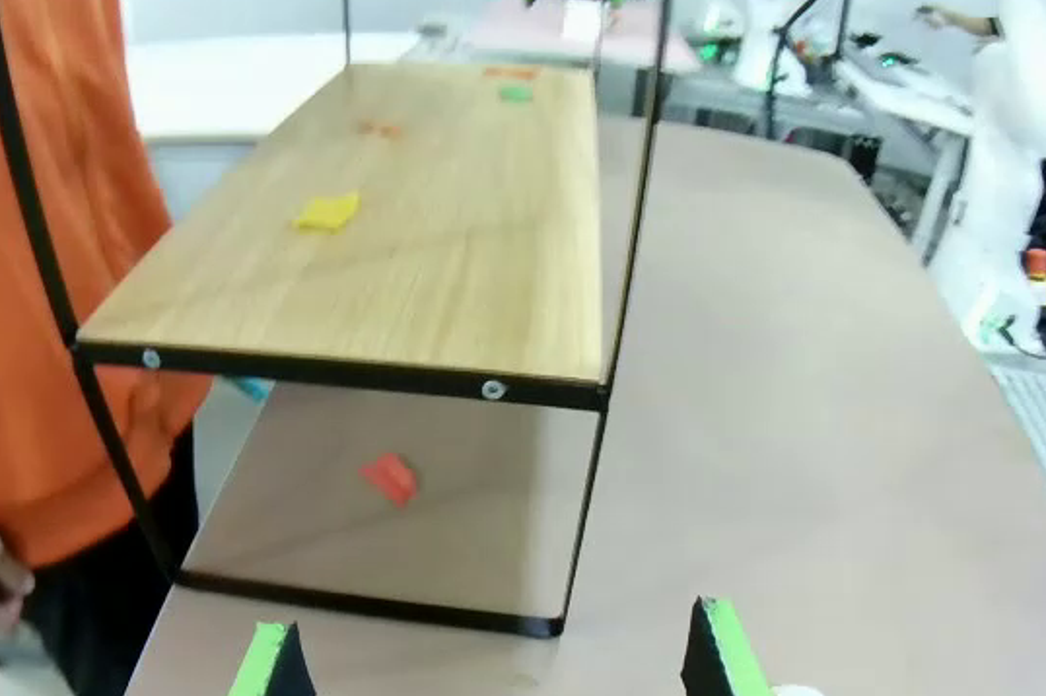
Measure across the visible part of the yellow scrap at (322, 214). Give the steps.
True span ≈ 2.8 cm
Edges: (297, 218), (357, 210)
Span in pixels = sqrt((357 - 297)^2 + (218 - 210)^2) = 61 px
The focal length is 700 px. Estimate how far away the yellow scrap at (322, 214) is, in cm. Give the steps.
Depth = focal length * true span / span in pixels = 700 * 2.8 / 61 = 32.1 cm
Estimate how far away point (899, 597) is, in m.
0.342
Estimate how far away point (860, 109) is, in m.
1.566
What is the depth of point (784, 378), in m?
0.484
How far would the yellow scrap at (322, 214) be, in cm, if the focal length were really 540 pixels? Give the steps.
Depth = focal length * true span / span in pixels = 540 * 2.8 / 61 = 24.8 cm
